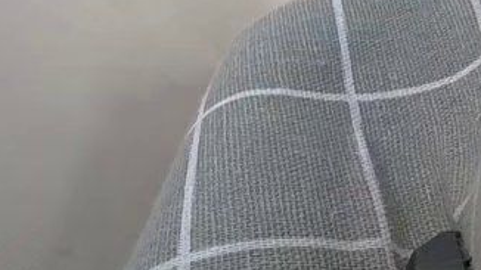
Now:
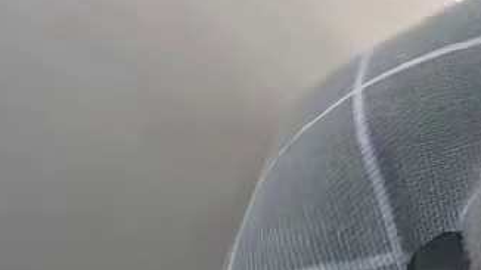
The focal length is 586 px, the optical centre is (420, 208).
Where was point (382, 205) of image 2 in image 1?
moved
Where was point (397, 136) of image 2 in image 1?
moved
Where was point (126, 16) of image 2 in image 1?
out of view
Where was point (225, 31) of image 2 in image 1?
out of view
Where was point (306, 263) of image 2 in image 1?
moved
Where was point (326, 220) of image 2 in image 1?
moved
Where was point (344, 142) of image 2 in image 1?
moved
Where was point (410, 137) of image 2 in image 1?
moved
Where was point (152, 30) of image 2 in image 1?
out of view
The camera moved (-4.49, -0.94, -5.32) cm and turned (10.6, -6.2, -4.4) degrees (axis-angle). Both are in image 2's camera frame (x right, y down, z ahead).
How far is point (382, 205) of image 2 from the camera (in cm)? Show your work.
In image 1: it moved, so can't triangulate
Depth by eye ≈ 10.5 cm
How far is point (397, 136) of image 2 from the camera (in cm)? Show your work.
In image 1: it moved, so can't triangulate
Depth by eye ≈ 11.2 cm
